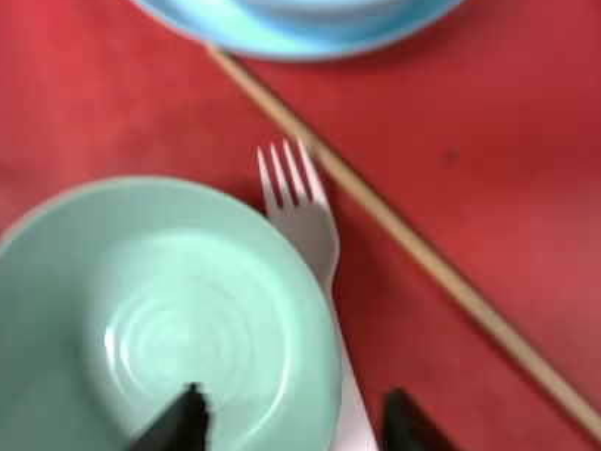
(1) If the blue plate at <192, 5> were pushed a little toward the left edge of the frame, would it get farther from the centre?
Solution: Yes
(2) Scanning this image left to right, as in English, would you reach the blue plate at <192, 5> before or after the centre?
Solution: Before
